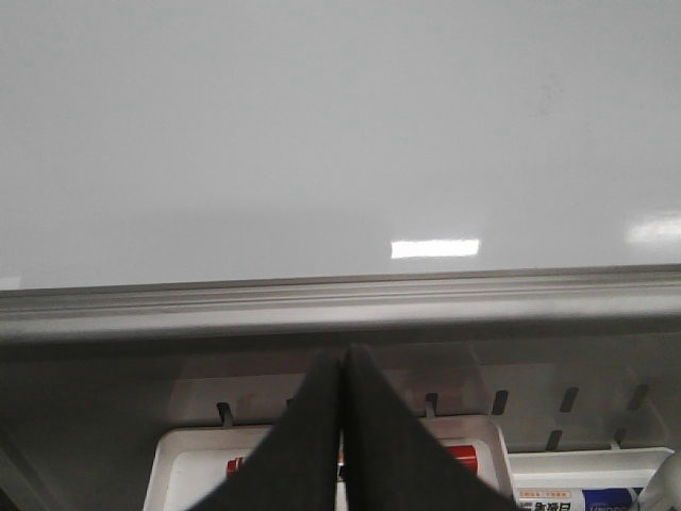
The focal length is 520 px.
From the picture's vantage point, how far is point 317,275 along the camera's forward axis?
0.197 metres

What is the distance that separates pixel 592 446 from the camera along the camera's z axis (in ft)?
1.101

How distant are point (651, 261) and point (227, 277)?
0.159 metres

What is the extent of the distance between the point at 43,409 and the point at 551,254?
270 millimetres

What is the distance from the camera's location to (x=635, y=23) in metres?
0.193

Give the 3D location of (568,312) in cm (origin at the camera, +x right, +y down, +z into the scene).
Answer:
(8.3, 2.5, 19.4)

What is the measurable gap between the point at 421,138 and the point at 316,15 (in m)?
0.060

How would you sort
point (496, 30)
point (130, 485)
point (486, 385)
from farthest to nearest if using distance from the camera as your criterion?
point (130, 485) > point (486, 385) > point (496, 30)

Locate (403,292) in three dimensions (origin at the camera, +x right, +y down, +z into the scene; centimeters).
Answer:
(2.3, 1.8, 19.8)

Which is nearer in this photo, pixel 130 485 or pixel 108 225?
pixel 108 225

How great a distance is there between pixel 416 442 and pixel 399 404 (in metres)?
0.011

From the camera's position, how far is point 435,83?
0.195 metres

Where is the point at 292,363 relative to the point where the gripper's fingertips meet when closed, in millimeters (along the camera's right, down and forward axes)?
(-25, 23, 121)

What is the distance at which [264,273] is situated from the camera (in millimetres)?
197

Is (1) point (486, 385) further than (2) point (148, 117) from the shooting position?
Yes

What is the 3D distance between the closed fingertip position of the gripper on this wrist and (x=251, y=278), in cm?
9.0

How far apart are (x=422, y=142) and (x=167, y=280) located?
11.0cm

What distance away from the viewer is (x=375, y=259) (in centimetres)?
19.7

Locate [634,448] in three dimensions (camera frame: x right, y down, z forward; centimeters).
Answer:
(18.5, 13.0, 33.6)

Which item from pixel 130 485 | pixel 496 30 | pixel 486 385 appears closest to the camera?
pixel 496 30

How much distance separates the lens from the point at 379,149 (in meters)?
0.196

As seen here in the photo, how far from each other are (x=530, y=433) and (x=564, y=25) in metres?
0.240

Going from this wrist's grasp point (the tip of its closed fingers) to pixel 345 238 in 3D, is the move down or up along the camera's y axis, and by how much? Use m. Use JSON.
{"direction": "up", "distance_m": 0.034}

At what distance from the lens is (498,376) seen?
28.5 cm

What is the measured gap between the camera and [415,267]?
19.7 cm

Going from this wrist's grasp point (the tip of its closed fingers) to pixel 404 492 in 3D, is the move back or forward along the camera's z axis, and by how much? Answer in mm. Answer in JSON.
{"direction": "back", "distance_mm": 54}
